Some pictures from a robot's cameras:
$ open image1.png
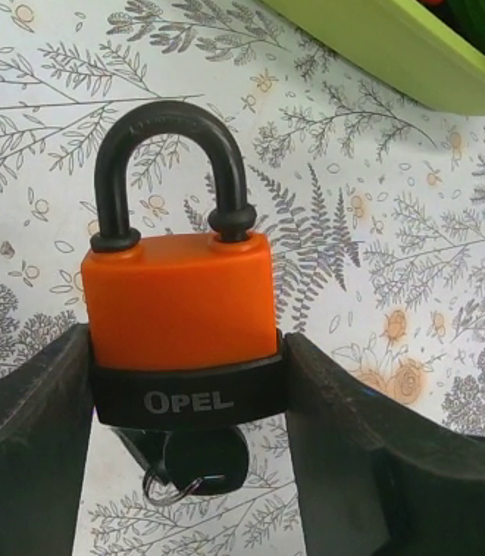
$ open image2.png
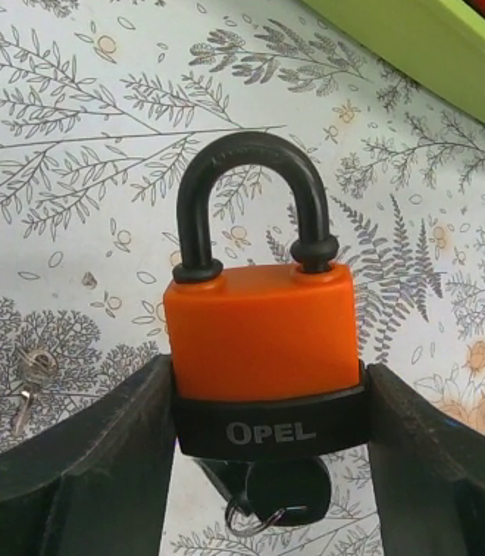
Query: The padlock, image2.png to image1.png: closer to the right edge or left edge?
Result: left edge
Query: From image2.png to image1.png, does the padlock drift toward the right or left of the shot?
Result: left
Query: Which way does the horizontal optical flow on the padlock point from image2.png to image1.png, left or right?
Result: left
